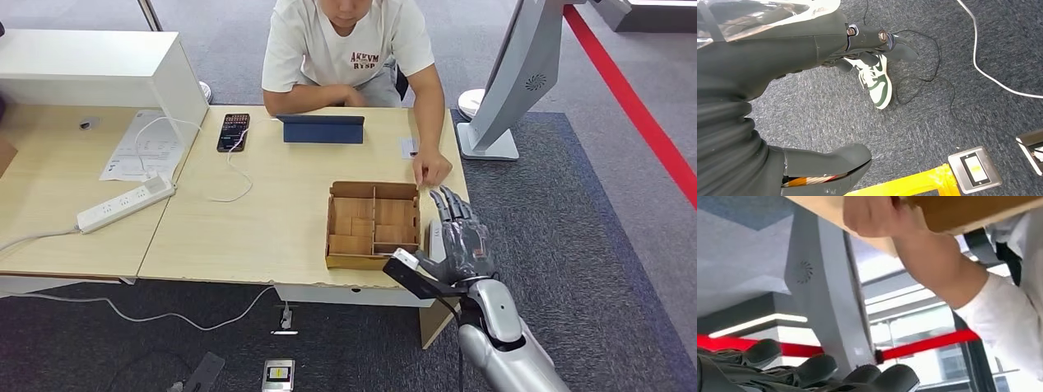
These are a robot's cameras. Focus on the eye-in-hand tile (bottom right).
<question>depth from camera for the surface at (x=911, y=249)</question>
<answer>The surface at (x=911, y=249) sits about 22.8 in away.</answer>
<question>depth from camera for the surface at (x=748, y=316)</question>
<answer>The surface at (x=748, y=316) sits about 130.1 in away.</answer>
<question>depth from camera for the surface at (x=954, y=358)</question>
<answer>The surface at (x=954, y=358) sits about 150.5 in away.</answer>
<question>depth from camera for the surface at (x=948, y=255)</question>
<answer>The surface at (x=948, y=255) sits about 24.6 in away.</answer>
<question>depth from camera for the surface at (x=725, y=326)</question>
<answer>The surface at (x=725, y=326) sits about 129.5 in away.</answer>
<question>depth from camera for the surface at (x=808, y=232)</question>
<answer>The surface at (x=808, y=232) sits about 57.7 in away.</answer>
